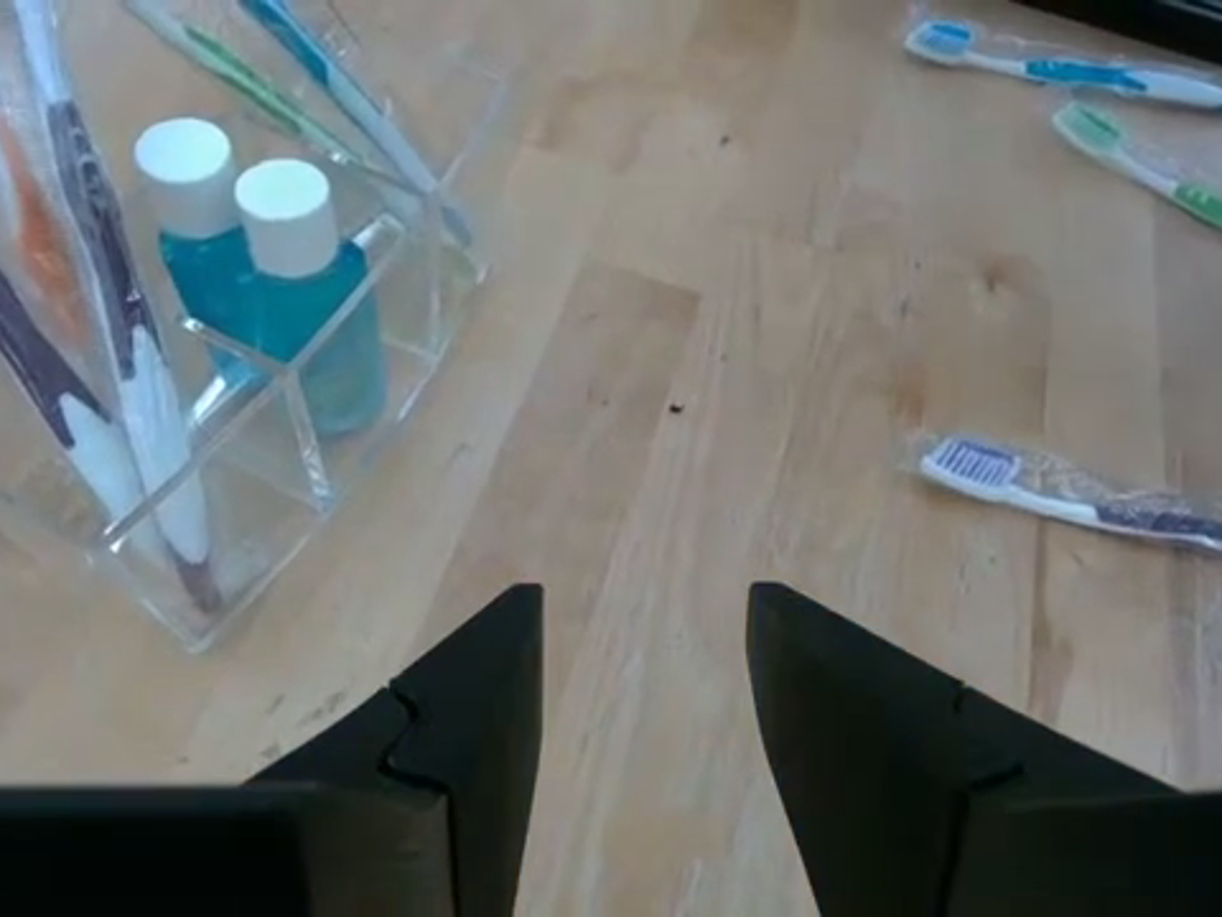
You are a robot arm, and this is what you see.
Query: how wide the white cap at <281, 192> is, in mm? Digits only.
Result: 21
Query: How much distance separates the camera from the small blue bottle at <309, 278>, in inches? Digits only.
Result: 8.1
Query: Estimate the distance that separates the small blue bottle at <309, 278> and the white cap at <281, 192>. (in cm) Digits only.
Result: 2.1
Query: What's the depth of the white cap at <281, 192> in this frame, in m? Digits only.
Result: 0.197
